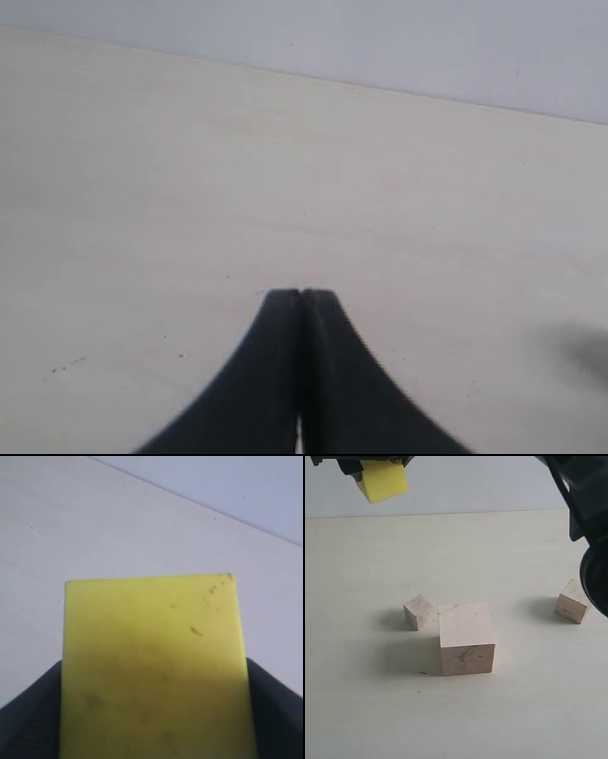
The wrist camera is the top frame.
Depth-wise, of the surface at (441, 403) and the surface at (479, 56), the nearer is the surface at (441, 403).
Depth-wise, of the surface at (337, 81) and the surface at (182, 195), the nearer is the surface at (182, 195).
Depth-wise, of the surface at (165, 363) and the surface at (323, 45), the nearer is the surface at (165, 363).
Looking through the camera, the surface at (226, 69) is about 25.5 in away.
